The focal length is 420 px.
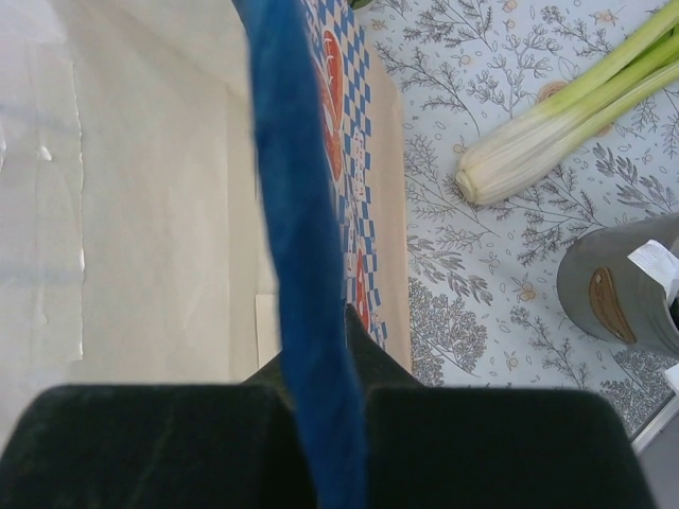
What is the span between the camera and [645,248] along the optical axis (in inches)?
7.78

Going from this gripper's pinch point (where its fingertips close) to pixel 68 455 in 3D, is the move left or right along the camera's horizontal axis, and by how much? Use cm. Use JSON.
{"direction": "left", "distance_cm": 1.9}

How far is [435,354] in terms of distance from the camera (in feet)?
1.309

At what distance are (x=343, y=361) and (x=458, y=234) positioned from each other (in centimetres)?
33.3

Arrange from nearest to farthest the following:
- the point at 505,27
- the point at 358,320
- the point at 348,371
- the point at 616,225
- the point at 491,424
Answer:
the point at 491,424, the point at 348,371, the point at 358,320, the point at 616,225, the point at 505,27

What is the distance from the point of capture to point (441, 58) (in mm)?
412

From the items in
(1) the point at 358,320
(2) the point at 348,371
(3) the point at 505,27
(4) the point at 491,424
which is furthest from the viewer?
(3) the point at 505,27

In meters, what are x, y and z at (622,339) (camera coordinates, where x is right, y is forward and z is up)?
(0.209, 0.305, -0.060)

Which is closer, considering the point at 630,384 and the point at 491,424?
the point at 491,424

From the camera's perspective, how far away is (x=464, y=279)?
399 mm

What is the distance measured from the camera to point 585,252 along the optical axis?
34.6 cm

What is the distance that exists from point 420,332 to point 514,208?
0.148m

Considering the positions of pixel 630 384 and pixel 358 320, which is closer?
pixel 358 320

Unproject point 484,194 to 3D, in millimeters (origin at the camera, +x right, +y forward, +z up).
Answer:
(127, 365, 57)

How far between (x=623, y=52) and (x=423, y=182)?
20.7 cm

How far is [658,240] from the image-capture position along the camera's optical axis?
0.248 m

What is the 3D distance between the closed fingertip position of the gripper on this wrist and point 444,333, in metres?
0.275

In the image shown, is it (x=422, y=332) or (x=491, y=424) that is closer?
(x=491, y=424)

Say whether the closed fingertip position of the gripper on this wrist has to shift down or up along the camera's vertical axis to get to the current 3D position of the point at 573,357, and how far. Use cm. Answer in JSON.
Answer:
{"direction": "down", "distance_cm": 7.2}

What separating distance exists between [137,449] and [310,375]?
5.4 cm

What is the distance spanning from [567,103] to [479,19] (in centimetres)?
12.5

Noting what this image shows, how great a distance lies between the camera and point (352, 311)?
0.452 feet

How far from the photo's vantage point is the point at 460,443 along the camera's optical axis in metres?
0.031

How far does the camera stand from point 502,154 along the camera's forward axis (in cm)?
35.8

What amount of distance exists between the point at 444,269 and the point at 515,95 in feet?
0.599

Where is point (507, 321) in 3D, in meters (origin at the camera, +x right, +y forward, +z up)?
(0.158, 0.392, -0.059)

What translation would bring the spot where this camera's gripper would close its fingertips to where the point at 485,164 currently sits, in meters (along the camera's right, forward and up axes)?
(0.127, 0.211, 0.101)
